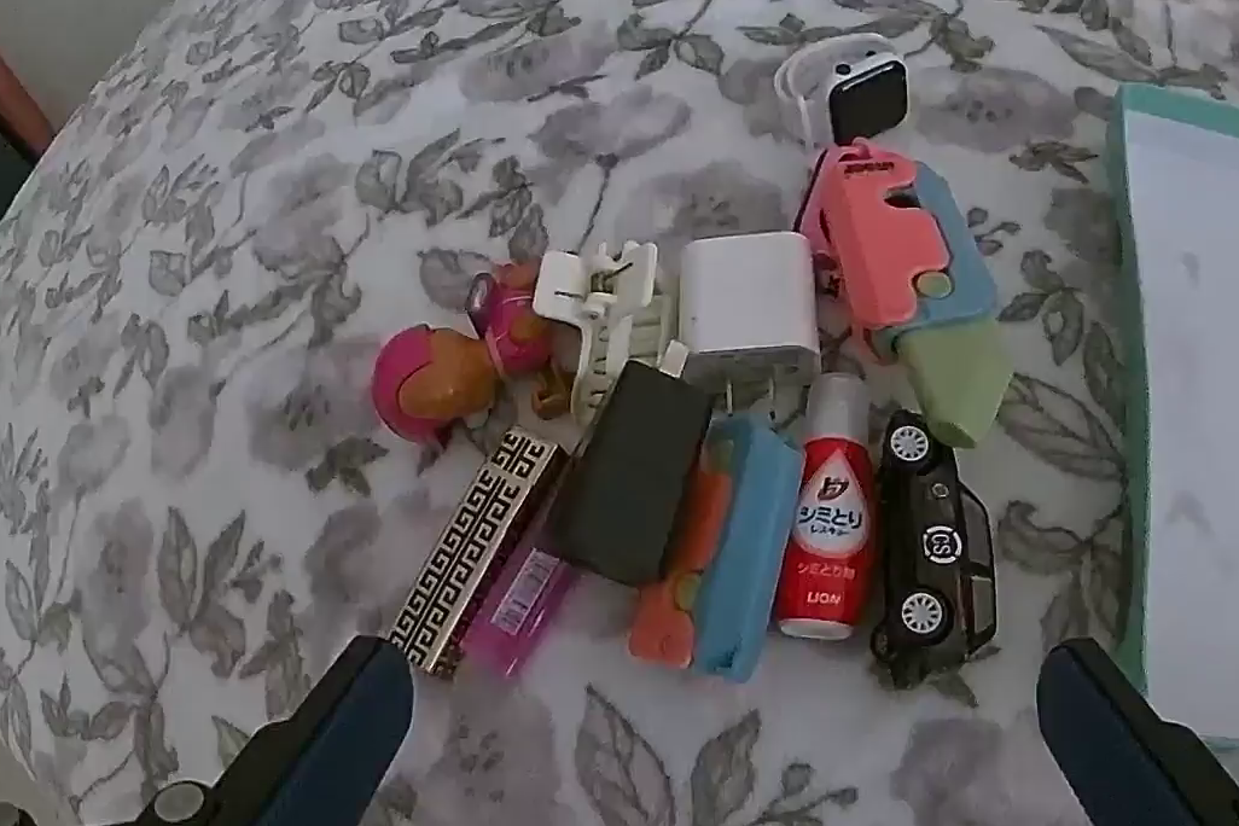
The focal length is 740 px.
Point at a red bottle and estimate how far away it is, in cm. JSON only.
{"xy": [827, 537], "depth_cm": 18.7}
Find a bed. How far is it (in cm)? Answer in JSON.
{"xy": [239, 204], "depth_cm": 31.5}
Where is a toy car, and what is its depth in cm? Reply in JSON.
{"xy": [929, 554], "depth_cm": 17.0}
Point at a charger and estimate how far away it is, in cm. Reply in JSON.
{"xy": [749, 309], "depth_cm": 21.2}
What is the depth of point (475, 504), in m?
0.210
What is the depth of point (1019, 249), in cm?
23.8
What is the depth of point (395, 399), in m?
0.211
